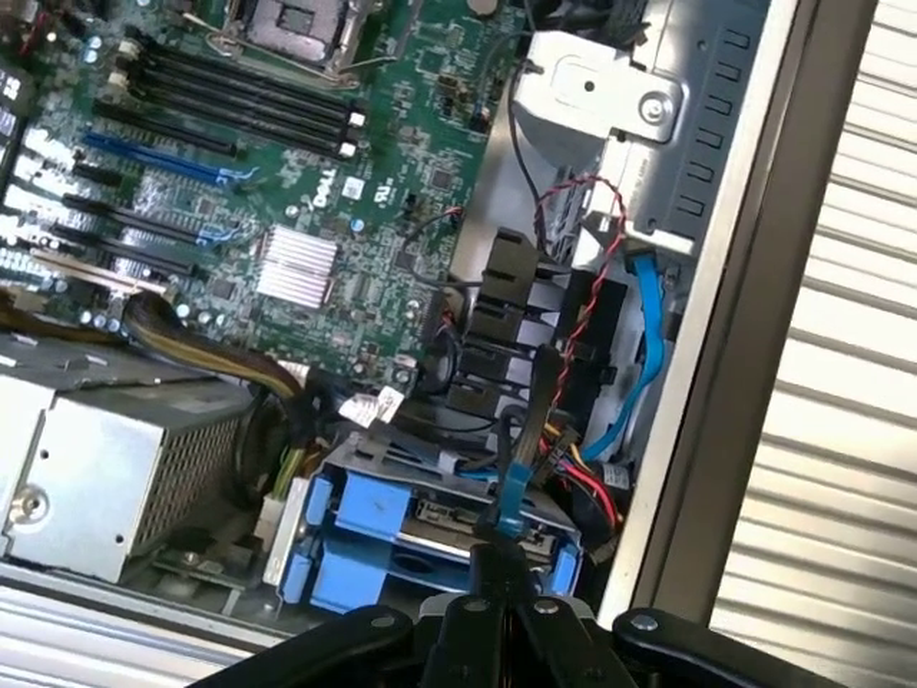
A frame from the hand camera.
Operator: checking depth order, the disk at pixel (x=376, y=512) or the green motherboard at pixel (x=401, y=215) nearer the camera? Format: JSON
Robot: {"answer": "disk"}
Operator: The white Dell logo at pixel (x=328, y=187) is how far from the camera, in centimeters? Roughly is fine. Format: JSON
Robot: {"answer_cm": 37}
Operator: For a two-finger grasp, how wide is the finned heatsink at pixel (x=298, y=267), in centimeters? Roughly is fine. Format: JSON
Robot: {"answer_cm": 4}
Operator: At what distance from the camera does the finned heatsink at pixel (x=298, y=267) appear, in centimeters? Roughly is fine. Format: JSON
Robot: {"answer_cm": 36}
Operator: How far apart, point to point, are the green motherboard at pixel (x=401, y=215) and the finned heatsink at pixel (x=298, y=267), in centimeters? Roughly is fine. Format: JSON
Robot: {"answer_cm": 7}
